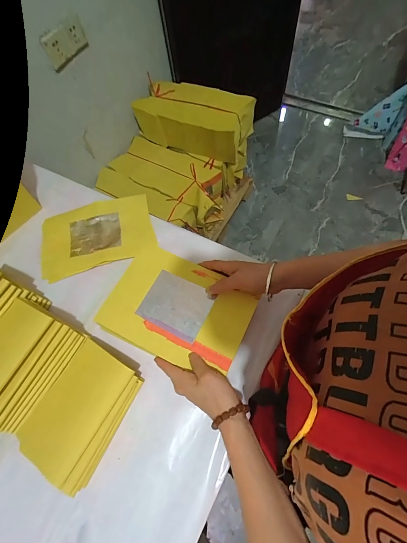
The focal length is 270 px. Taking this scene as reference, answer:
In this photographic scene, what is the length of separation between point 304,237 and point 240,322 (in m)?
1.280

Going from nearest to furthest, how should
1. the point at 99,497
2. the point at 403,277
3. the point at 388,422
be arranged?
the point at 388,422, the point at 403,277, the point at 99,497

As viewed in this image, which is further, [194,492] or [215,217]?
[215,217]

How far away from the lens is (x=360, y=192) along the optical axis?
1644mm

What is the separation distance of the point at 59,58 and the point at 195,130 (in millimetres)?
517

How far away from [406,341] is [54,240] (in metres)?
0.601

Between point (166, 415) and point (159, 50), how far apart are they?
1.704m

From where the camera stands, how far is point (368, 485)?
0.140m

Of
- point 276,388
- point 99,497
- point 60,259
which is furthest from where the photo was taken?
point 60,259

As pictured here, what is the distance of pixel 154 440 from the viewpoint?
1.366ft

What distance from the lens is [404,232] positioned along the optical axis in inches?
60.16

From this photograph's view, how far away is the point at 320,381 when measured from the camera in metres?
0.203

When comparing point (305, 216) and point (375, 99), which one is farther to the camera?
point (375, 99)

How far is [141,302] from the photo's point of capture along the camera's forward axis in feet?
1.473

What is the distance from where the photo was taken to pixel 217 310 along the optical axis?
1.392ft

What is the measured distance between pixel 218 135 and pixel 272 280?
923mm

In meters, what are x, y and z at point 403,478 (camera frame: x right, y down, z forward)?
(0.095, 0.098, 0.128)

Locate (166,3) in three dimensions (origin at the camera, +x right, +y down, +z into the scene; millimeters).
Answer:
(-194, -1386, 1395)

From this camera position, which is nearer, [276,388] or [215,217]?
[276,388]

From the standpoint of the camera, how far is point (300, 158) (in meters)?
1.786

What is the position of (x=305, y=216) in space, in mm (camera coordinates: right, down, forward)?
(619, -335, 1634)

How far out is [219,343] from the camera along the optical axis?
0.404 meters

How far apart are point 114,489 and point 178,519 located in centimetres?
10.2
